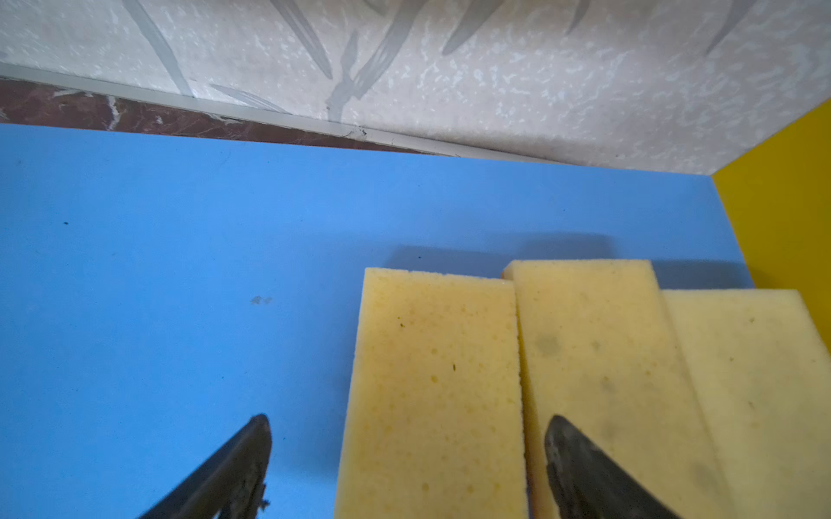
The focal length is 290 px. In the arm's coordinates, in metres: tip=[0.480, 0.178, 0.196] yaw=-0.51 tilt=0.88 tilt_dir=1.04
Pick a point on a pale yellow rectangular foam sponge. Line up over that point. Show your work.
Pale yellow rectangular foam sponge: pixel (751, 343)
Where the gripper would land: (398, 420)
Error right in the image ≈ 0.162 m
Error up in the image ≈ 0.030 m
Image right, in the arm's axes = (cos(yaw), sin(yaw)) = (cos(-0.51), sin(-0.51)) = (0.873, -0.488)
Image up, in the arm's axes = (-sin(yaw), cos(yaw)) = (0.488, 0.873)
Move = error right × image right + error up × image up = 0.162 × (0.873, -0.488) + 0.030 × (0.488, 0.873) = (0.156, -0.053) m
Goal = tip + move = (0.480, 0.178) + (0.156, -0.053) = (0.636, 0.125) m
Distance to move = √(0.156² + (-0.053)²) = 0.165 m
Lined up before the move (within 0.02 m)? 0.165 ≥ 0.02, so no
